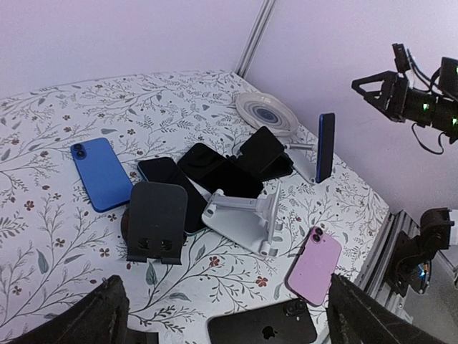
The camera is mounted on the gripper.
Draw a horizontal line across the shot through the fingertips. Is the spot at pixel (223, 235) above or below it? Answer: The spot at pixel (223, 235) appears above the fingertips in the shot.
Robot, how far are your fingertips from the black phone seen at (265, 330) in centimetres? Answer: The fingertips are 23.0 cm from the black phone seen at (265, 330).
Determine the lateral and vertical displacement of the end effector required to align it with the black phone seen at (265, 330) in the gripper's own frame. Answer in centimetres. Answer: The alignment correction needed for the black phone seen at (265, 330) in the gripper's frame is 4.8 cm to the right and 20.8 cm down.
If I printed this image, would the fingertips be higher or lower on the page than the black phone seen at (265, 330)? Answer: The fingertips are higher in the image.
